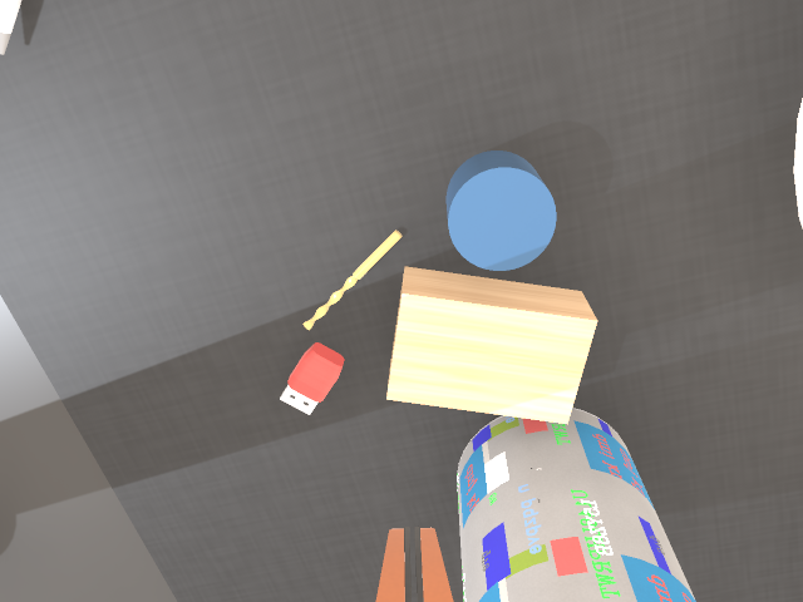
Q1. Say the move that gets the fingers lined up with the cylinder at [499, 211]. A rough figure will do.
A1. 3 cm to the right, 2 cm up

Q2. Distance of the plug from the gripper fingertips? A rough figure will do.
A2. 15 cm

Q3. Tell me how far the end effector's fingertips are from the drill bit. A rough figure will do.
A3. 14 cm

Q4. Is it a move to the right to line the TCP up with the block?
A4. Yep

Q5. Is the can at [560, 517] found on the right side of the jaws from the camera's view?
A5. Yep

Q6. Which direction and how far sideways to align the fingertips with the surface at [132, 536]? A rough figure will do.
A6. 13 cm to the left

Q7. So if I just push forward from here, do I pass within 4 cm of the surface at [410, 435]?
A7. Nope

